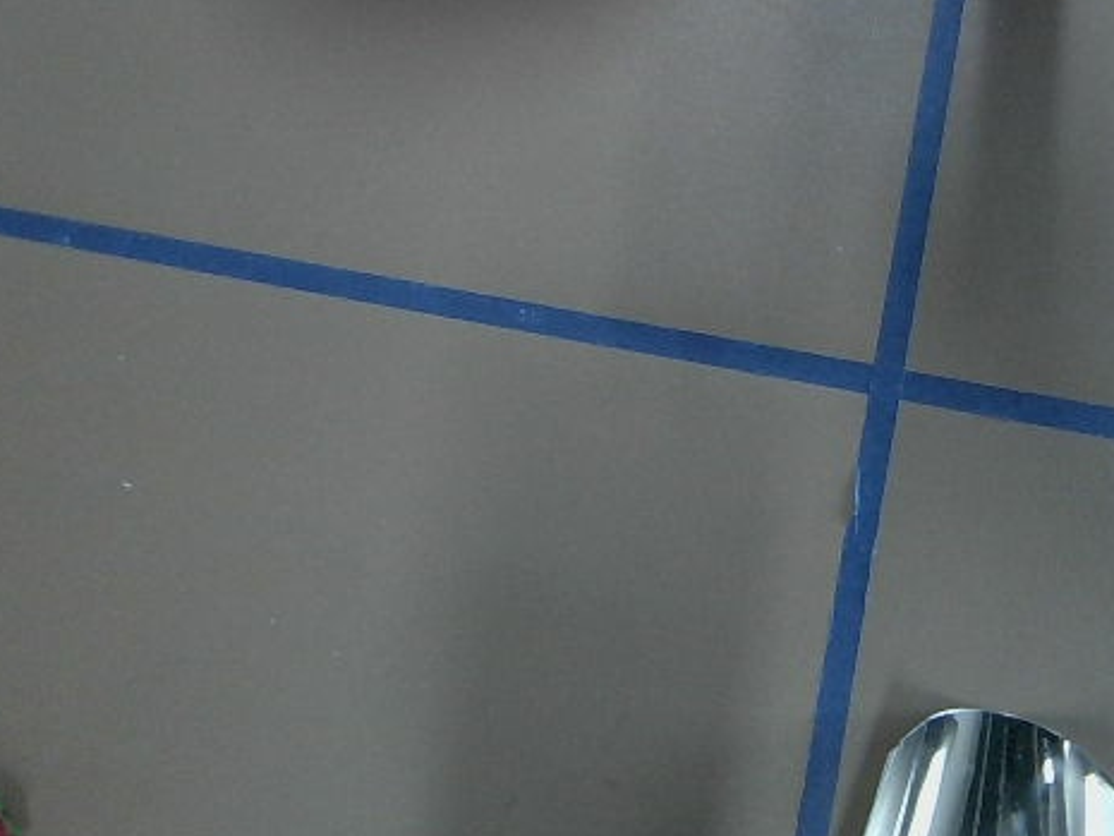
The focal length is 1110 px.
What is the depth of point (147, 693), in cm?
36.0
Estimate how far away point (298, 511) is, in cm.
36.9
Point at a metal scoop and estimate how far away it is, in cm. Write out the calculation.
Pixel: (981, 786)
Edge pixels: (880, 784), (1112, 784)
Size in the image = 1112 − 880 = 232 px
Actual size ≈ 7.0 cm
Distance = focal length × actual size ÷ size in the image = 1110 × 7.0 ÷ 232 = 33.5 cm
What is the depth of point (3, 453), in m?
0.377
